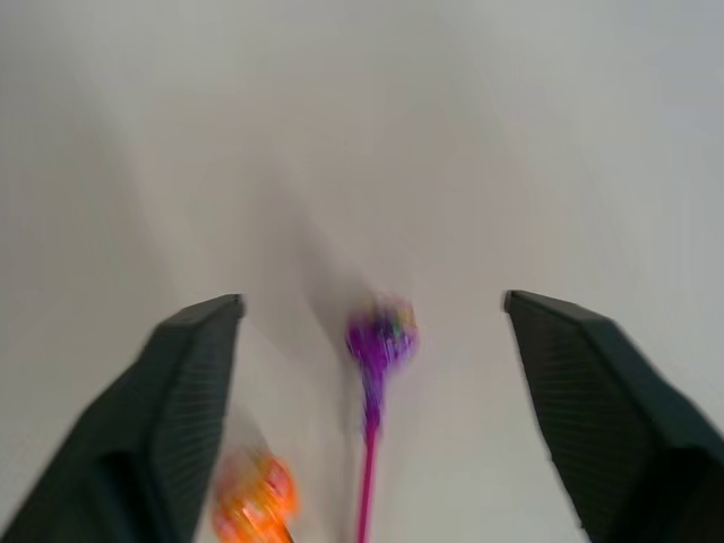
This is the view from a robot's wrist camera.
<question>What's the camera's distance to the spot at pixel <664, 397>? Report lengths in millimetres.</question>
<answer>62 millimetres</answer>
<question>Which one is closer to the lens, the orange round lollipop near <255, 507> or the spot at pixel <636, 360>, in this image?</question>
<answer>The spot at pixel <636, 360></answer>
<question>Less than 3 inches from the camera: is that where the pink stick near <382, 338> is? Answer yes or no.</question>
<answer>No</answer>
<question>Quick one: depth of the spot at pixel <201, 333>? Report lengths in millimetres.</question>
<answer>77 millimetres</answer>
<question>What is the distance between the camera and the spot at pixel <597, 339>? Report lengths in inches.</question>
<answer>2.8 inches</answer>
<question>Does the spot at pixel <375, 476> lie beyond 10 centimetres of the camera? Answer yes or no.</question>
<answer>Yes</answer>
